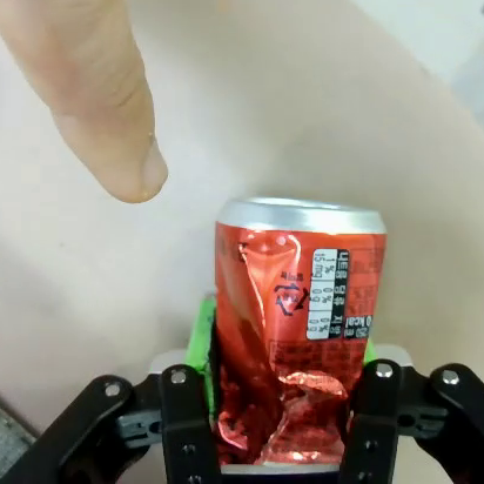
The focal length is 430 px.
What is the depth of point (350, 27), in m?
0.145
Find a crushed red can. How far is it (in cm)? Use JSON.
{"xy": [297, 261], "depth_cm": 9.8}
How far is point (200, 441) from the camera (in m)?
0.082
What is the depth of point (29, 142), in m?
0.158
